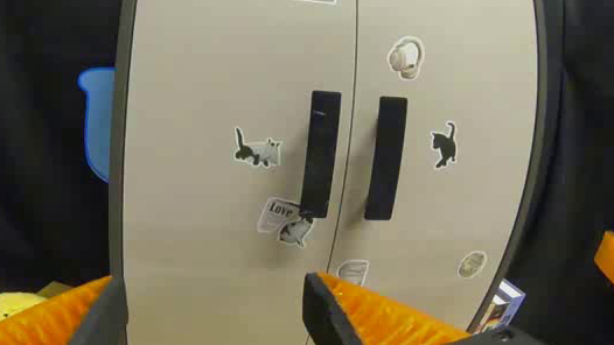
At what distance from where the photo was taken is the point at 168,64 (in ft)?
1.204

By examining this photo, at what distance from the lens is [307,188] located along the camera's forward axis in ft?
1.260

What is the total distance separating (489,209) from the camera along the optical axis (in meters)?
0.437

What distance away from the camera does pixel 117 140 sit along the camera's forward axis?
1.257 feet

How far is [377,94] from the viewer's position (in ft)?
1.289

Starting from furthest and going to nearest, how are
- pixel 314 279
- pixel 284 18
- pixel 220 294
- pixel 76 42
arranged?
pixel 76 42 → pixel 220 294 → pixel 284 18 → pixel 314 279

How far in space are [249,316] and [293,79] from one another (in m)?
0.344

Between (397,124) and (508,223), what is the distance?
0.238m

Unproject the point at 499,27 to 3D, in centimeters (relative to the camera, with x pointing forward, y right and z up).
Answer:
(37.4, 24.1, 17.4)

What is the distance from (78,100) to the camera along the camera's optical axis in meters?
0.702

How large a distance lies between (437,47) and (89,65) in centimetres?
70.5

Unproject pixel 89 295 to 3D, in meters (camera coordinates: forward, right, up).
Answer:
(0.121, -0.079, -0.059)

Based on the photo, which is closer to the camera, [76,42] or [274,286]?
[274,286]

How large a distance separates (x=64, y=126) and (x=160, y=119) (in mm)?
509

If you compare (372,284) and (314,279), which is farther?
(372,284)

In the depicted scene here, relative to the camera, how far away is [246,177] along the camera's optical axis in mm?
409

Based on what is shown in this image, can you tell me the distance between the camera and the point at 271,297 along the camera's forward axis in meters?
0.456

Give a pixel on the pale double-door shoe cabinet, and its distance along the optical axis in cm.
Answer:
(328, 89), 39.0 cm
